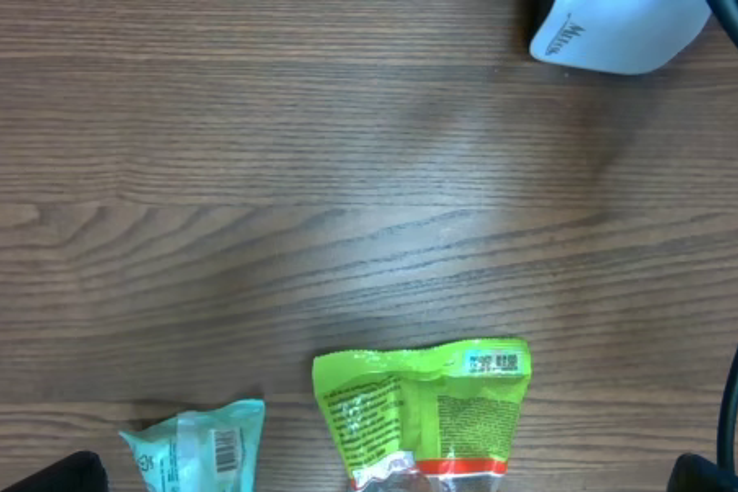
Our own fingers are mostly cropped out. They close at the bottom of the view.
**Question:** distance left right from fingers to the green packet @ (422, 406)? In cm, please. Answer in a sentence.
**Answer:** The arm's lateral step to align the jaws with the green packet @ (422, 406) is 2.6 cm to the right.

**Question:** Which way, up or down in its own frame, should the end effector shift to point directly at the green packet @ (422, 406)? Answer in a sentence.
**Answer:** In the gripper's own frame, pointing straight at the green packet @ (422, 406) requires the gripper to move down.

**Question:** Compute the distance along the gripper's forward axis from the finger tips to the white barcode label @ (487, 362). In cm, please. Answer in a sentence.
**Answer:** The approach depth from the fingertips to the white barcode label @ (487, 362) is about 21.8 cm.

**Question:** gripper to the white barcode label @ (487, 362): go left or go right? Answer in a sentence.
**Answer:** For alignment with the white barcode label @ (487, 362), the direction of travel is right.

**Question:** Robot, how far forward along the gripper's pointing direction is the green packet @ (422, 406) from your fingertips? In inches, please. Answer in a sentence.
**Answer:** The fingertips would draw even with the green packet @ (422, 406) after a forward move of 7.4 in.

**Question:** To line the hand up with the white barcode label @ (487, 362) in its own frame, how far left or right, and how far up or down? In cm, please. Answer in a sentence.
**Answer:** The in-plane displacement from the gripper axis to the white barcode label @ (487, 362) amounts to 7.0 cm to the right and 11.7 cm down.

